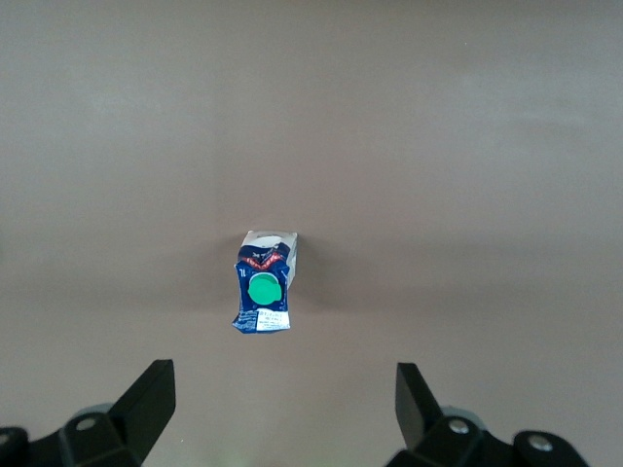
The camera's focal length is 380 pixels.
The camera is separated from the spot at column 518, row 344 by 631 millimetres.
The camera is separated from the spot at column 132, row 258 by 582 millimetres.
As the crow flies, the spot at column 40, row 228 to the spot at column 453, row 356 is 689 millimetres.
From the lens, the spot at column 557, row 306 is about 618 millimetres away.
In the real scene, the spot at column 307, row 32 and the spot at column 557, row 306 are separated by 583 millimetres, point to point.
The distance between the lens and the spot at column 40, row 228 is 568 millimetres.
